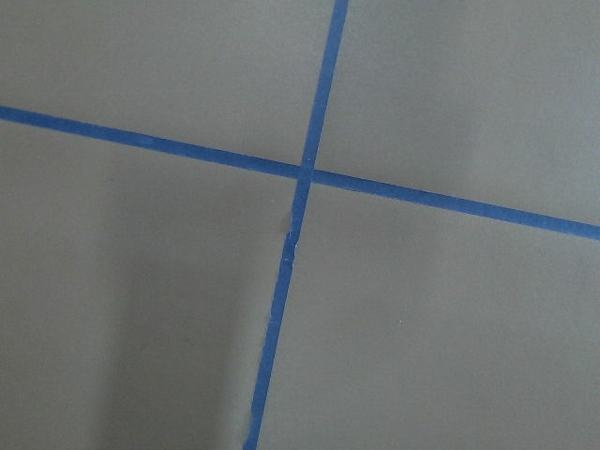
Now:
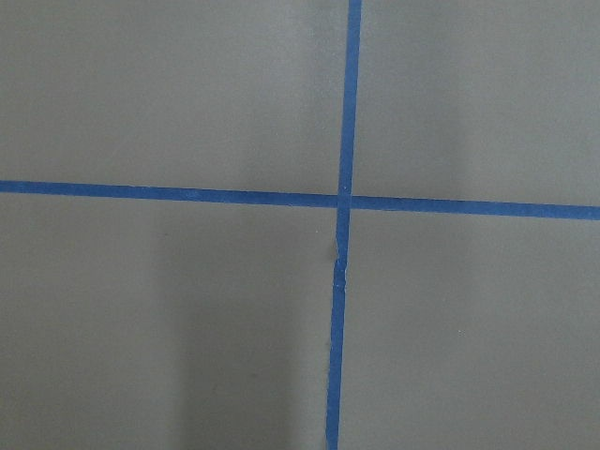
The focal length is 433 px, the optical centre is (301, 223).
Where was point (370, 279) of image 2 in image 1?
[320, 258]
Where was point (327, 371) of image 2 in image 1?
[262, 345]
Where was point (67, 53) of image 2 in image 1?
out of view
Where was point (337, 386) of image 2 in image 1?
[270, 361]
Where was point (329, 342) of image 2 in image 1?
[268, 316]
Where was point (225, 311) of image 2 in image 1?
[164, 270]
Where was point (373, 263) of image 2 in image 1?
[325, 242]
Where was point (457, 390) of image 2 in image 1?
[389, 379]
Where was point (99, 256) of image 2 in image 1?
[35, 192]
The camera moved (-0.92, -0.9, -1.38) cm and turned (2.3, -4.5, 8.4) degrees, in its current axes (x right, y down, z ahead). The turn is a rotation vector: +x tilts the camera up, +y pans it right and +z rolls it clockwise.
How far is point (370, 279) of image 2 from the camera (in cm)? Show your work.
In image 1: (320, 258)
Lens distortion: small
Corrected for the turn = (320, 258) rotated by (-2.3, 4.5, -8.4) degrees = (361, 270)
Shift in x = 361 - 370 = -9 px, too small to triangulate
Depth by eye ~ 33.4 cm
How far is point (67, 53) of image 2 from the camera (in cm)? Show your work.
In image 1: out of view, so can't triangulate
Depth by eye ~ 35.8 cm
